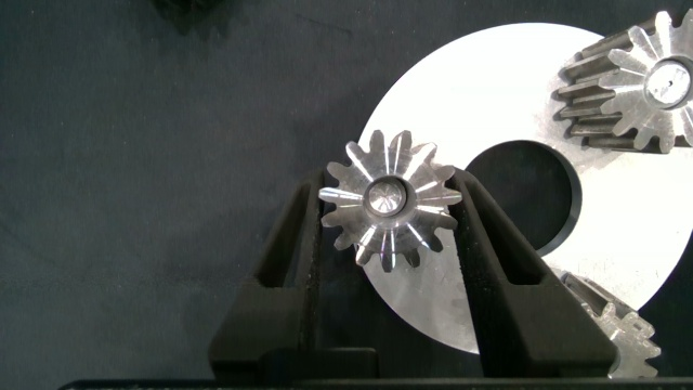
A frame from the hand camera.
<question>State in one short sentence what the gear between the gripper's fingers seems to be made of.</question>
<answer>It seems to be made of shiny metal.</answer>
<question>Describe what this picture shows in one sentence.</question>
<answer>A black two-fingered gripper is positioned around a silver gear, with a round silver plate with a hole in it and two more gears nearby on a dark surface.</answer>
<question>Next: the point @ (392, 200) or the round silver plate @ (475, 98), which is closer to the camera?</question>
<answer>The point @ (392, 200).</answer>
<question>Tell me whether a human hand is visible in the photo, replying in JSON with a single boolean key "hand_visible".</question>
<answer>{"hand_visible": false}</answer>
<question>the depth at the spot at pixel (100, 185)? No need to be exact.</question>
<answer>The camera is 6 inches from the spot at pixel (100, 185).</answer>
